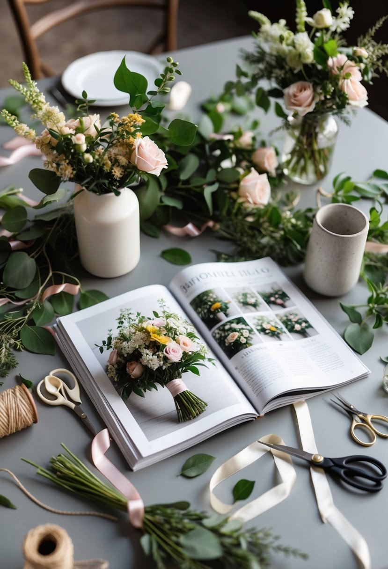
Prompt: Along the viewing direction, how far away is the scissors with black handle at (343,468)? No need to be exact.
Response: around 113 centimetres

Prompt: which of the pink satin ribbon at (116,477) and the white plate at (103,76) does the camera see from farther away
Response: the white plate

